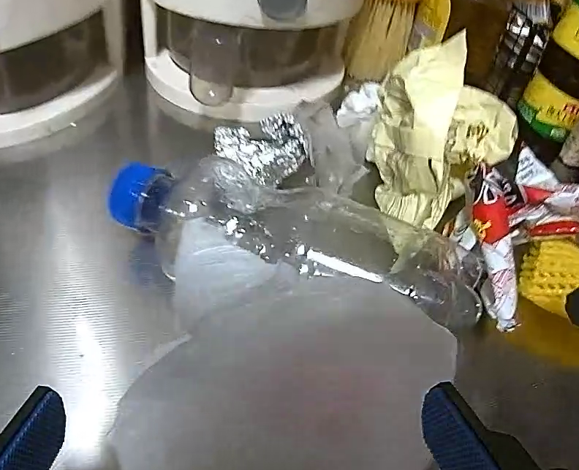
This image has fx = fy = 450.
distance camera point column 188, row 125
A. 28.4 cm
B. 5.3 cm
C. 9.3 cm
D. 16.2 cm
A
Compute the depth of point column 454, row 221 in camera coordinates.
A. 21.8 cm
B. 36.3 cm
A
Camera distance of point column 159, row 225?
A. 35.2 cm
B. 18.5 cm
B
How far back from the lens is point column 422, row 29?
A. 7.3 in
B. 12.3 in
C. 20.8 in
B
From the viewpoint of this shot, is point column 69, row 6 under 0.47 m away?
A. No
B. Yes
B
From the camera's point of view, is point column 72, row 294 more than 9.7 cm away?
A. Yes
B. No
A
